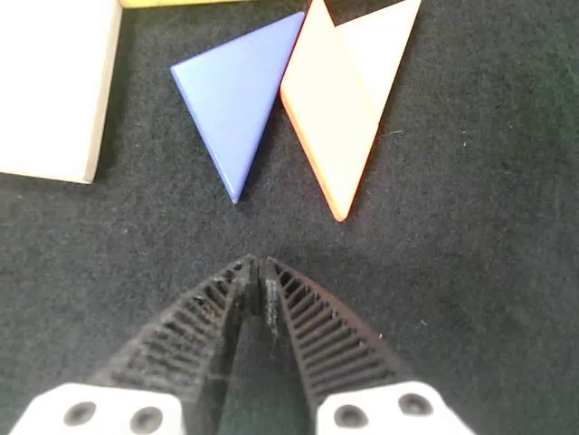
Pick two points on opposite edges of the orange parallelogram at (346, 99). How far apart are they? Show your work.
Actual size ≈ 3.4 cm
Edges: (283, 78), (382, 111)
Apparent size = √((382 − 283)² + (111 − 78)²) = 104 px
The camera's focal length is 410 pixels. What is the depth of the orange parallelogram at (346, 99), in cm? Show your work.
Distance from the camera = focal length × actual size ÷ apparent size = 410 × 3.4 ÷ 104 = 13.4 cm
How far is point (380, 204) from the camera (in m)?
0.142
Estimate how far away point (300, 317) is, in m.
0.104
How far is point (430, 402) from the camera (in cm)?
7.6
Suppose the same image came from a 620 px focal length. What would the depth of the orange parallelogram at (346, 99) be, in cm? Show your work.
Distance from the camera = focal length × actual size ÷ apparent size = 620 × 3.4 ÷ 104 = 20.3 cm
